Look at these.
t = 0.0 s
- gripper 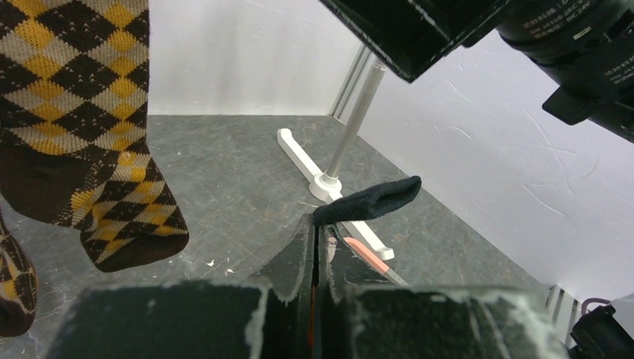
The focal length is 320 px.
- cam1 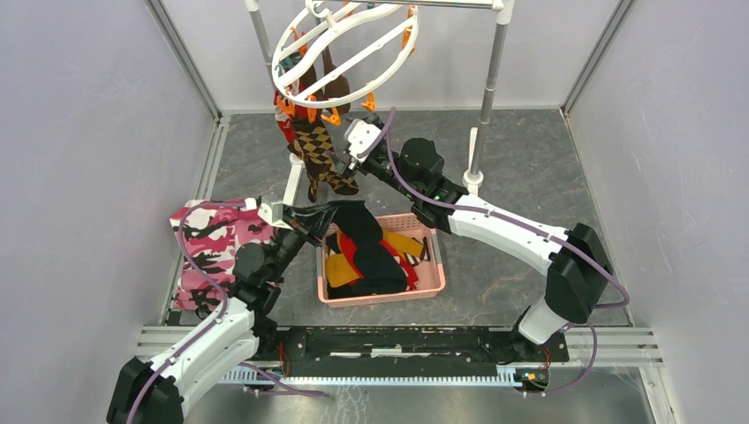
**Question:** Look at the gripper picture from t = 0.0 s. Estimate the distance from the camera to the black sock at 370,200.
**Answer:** 130 mm

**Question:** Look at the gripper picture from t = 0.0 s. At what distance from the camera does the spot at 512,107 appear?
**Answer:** 719 mm

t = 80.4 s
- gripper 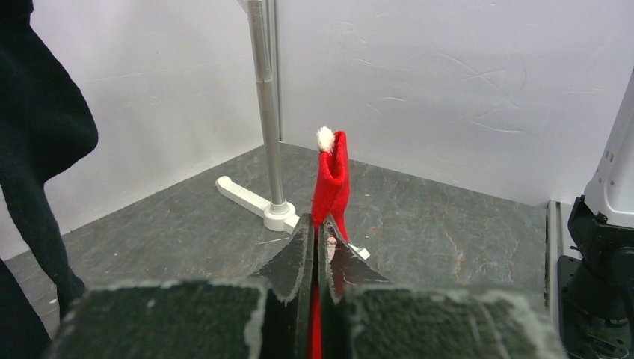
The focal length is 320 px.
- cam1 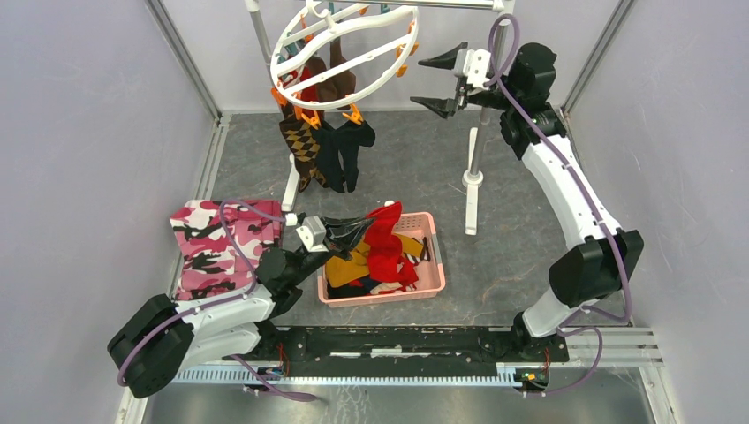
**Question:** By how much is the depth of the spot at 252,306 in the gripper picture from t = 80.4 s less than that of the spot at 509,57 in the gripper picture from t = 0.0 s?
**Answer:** 678 mm

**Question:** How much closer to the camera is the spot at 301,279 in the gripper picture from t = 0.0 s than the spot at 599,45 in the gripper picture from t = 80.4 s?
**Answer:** 469 mm

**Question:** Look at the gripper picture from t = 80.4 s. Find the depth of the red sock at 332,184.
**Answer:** 126 mm

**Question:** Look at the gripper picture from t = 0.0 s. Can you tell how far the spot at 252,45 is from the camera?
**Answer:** 690 mm

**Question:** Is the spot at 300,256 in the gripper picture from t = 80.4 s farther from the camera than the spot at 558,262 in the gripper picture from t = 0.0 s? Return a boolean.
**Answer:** false

